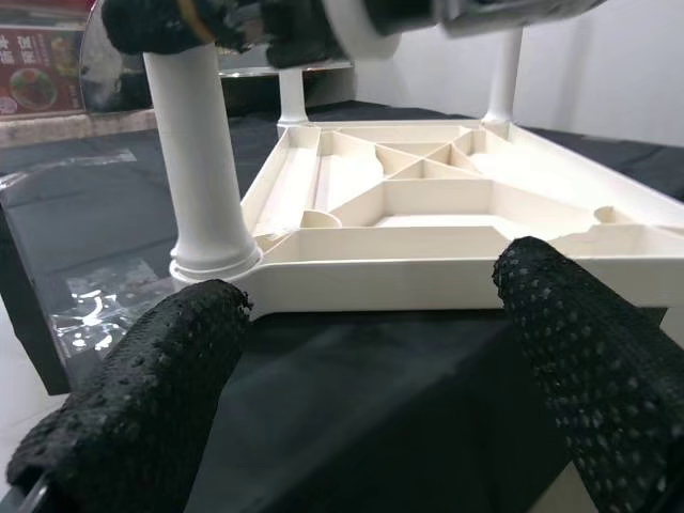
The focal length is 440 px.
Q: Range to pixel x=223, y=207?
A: 22.7 centimeters
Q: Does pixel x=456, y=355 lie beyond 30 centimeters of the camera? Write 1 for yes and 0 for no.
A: 0
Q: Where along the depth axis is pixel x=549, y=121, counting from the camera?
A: 82.6 centimeters
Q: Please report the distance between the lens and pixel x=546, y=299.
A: 7.9 centimeters
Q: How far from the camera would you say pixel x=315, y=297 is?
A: 24.8 centimeters
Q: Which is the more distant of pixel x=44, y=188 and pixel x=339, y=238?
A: pixel x=44, y=188
